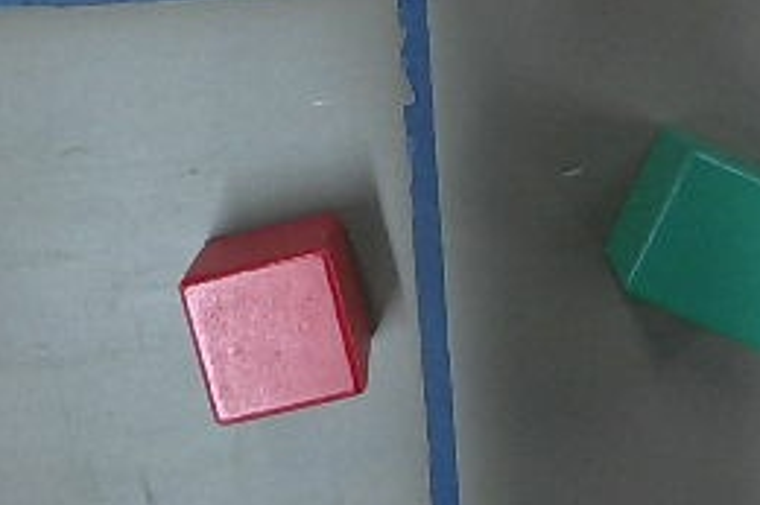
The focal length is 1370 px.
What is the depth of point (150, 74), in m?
0.474
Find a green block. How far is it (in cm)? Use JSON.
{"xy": [714, 243], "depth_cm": 43.0}
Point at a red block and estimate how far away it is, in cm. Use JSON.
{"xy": [273, 296], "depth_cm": 44.1}
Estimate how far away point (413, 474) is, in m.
0.502
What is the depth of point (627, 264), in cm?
44.4
